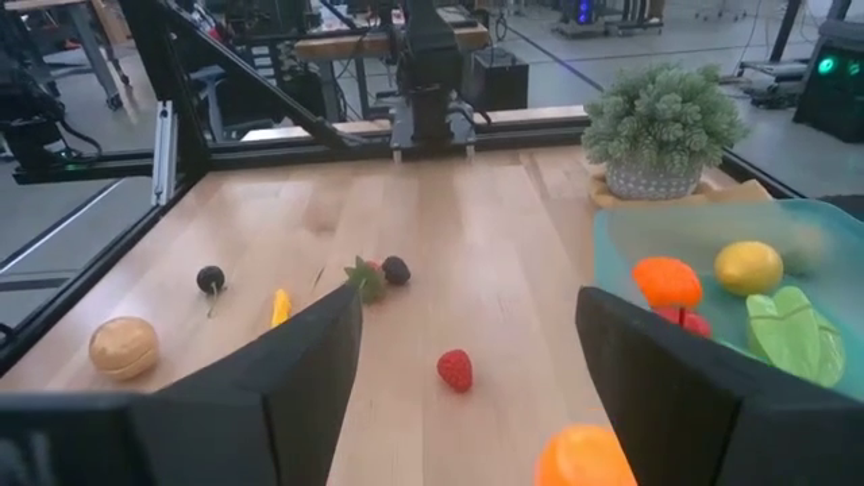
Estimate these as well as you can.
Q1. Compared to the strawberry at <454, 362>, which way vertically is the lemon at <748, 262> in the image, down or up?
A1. up

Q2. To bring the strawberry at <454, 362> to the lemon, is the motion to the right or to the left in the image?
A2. right

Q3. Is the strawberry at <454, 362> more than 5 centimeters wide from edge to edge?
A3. no

